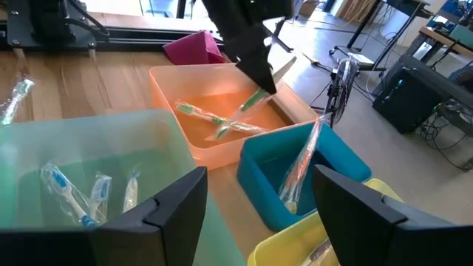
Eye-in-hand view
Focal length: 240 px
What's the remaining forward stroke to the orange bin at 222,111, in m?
0.353 m

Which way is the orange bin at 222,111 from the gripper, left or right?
left

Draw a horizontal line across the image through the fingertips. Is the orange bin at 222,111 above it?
yes

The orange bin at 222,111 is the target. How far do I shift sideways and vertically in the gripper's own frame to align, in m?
left 0.049 m, down 0.070 m

